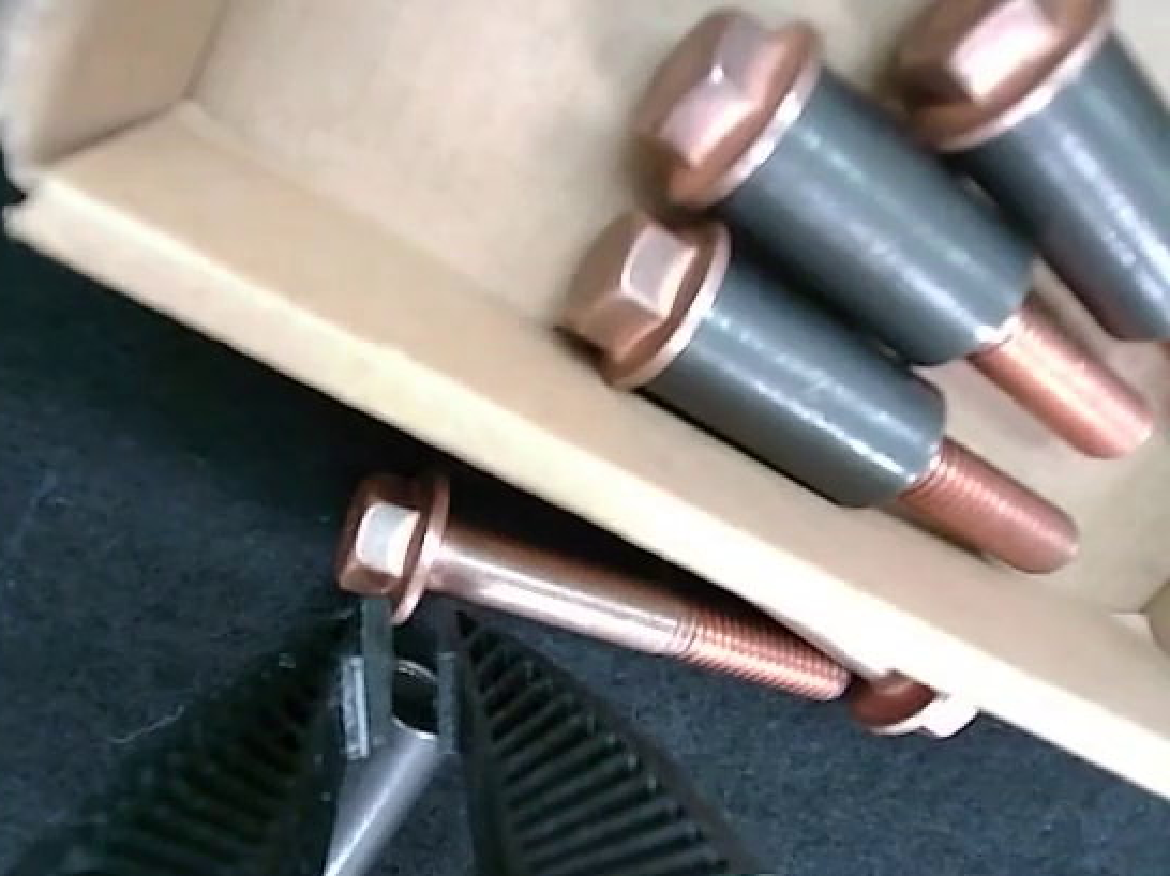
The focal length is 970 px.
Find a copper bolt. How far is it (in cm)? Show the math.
Pixel: (967, 497)
Edges: (973, 547), (1016, 483)
Size in the image = √((1016 - 973)² + (547 - 483)²) = 77 px
Actual size ≈ 1.1 cm
Distance from the camera = focal length · actual size / size in the image = 970 · 1.1 / 77 = 13.9 cm
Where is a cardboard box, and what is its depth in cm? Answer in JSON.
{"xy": [363, 191], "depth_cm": 12.7}
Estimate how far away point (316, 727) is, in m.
0.105
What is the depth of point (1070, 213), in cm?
11.9
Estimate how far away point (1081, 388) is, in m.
0.136
